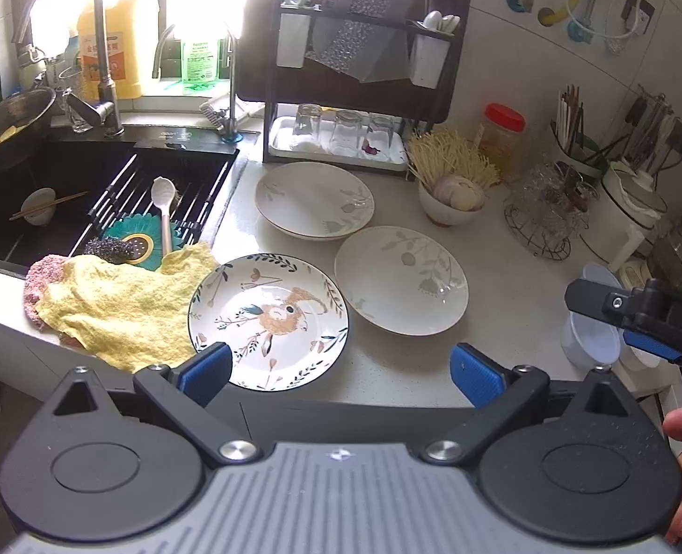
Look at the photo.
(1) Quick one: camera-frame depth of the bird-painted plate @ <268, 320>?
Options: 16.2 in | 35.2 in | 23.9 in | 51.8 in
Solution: 16.2 in
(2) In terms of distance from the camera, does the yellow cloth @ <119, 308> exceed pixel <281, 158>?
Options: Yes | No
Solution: No
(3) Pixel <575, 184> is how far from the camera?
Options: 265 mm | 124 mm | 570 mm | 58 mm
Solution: 570 mm
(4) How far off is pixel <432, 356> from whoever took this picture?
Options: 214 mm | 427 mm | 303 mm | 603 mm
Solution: 427 mm
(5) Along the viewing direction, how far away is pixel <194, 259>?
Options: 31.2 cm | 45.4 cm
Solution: 45.4 cm
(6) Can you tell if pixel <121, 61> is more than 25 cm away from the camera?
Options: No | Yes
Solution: Yes
